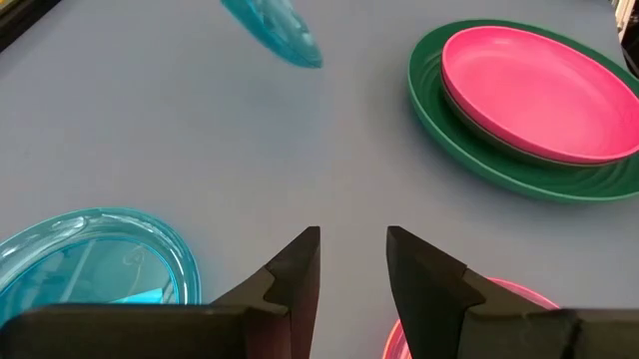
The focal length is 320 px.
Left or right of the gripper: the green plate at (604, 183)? Right
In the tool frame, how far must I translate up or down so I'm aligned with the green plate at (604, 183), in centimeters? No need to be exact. Down 4 centimeters
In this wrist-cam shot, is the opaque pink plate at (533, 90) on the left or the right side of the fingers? Right
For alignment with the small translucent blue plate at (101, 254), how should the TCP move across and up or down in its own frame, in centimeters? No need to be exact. Left 16 centimeters, down 7 centimeters
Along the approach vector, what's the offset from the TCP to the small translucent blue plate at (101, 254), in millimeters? 95 millimeters
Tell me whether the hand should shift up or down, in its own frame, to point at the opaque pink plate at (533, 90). Up
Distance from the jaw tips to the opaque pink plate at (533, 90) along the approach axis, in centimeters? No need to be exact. 26 centimeters
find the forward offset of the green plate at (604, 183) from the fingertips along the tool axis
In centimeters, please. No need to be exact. 16 centimeters
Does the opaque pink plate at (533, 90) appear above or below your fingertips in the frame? Above
